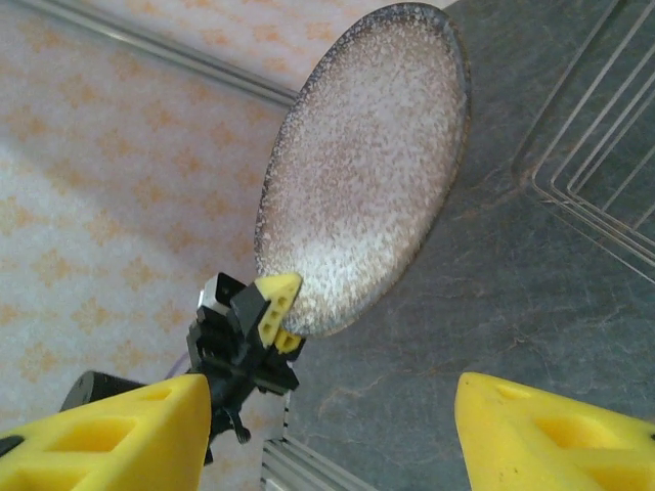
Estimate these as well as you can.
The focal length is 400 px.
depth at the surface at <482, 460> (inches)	3.1
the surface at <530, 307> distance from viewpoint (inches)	17.0
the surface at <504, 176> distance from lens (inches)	18.7
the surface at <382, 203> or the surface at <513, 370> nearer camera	surface at <382, 203>
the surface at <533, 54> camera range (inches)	18.2
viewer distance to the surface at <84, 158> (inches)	25.2
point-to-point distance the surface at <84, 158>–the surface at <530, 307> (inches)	26.8
